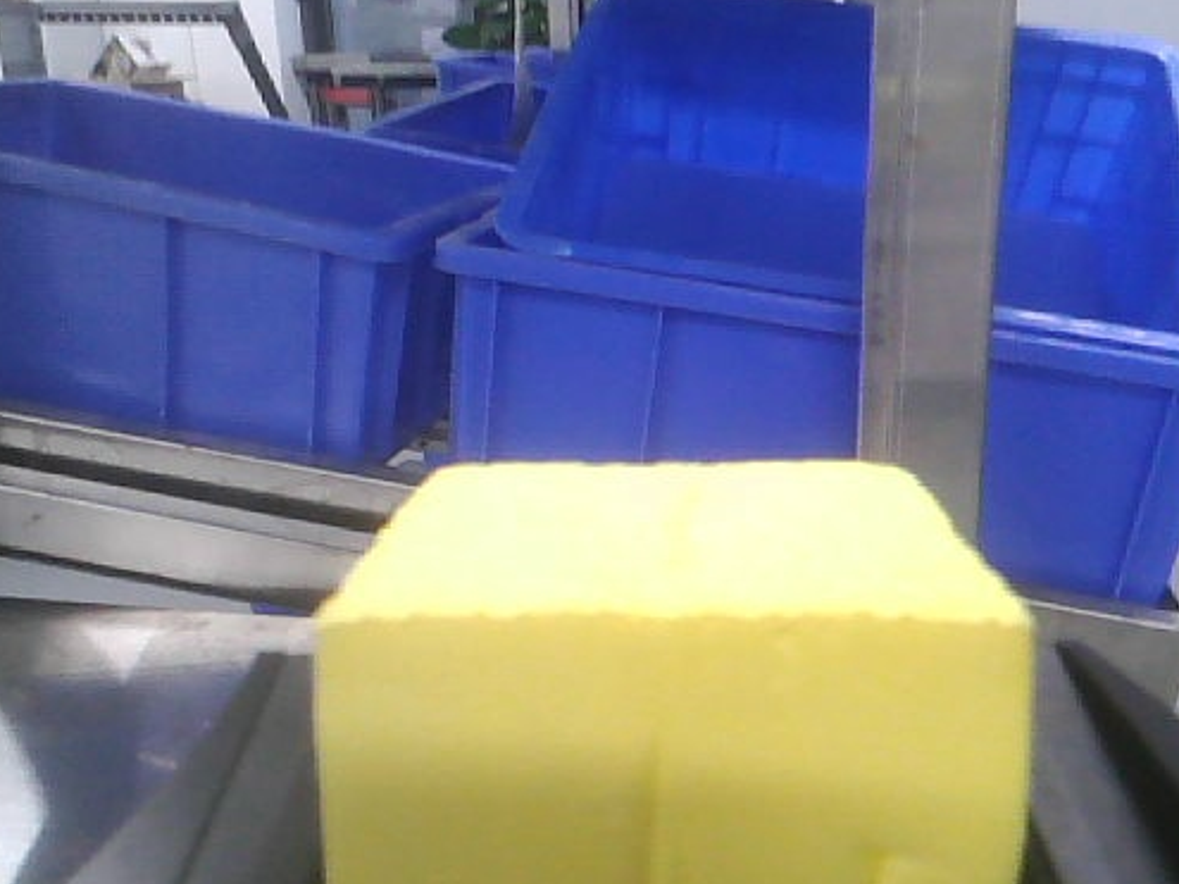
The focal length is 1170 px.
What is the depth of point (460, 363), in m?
0.695
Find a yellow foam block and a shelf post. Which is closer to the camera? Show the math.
Yellow foam block: at (672, 804), depth ~ 7.9 cm
Shelf post: at (944, 160), depth ~ 53.3 cm
Comparison: 7.9 < 53.3
Answer: yellow foam block
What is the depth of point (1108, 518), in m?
0.657
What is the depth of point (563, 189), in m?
0.760
